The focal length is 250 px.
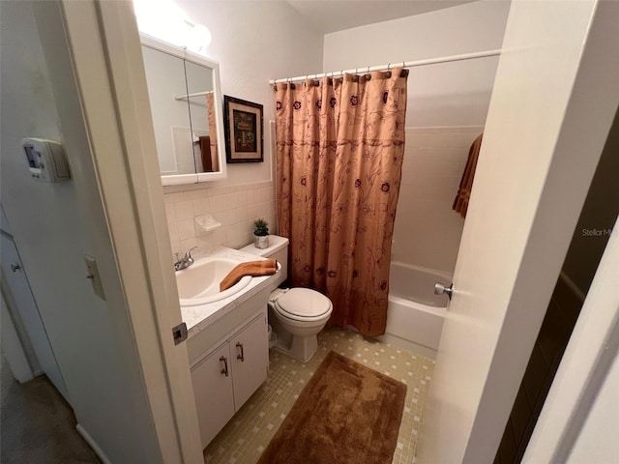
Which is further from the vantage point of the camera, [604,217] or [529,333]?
[604,217]

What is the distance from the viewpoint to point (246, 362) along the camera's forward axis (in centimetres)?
127

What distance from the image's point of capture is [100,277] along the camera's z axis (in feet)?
1.94

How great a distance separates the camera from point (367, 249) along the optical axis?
5.81 feet

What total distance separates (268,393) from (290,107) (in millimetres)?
1875

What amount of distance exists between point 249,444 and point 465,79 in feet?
9.09

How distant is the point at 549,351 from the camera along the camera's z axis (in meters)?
0.52

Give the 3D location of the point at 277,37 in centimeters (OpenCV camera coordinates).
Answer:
(-22, -135, 172)

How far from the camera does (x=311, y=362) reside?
1.74 meters

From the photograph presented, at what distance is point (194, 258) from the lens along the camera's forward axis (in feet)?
4.65

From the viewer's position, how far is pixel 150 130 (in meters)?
0.53

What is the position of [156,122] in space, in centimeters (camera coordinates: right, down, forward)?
(-71, -51, 115)

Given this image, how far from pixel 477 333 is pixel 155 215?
748mm

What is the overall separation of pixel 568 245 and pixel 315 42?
8.15ft

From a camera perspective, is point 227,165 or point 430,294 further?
point 430,294

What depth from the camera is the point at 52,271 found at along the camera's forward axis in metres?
0.80

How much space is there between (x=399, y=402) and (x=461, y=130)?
202 cm

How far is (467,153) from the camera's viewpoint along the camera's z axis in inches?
79.4

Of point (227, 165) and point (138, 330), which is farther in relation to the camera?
point (227, 165)

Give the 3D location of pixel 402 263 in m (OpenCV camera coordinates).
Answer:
(0.93, 0.31, 2.46)

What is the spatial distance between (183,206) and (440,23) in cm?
225

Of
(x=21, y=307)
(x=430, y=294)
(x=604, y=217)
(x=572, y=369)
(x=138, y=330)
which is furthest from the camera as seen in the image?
(x=430, y=294)

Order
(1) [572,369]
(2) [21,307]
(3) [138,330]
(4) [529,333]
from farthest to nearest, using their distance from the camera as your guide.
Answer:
(2) [21,307], (3) [138,330], (4) [529,333], (1) [572,369]
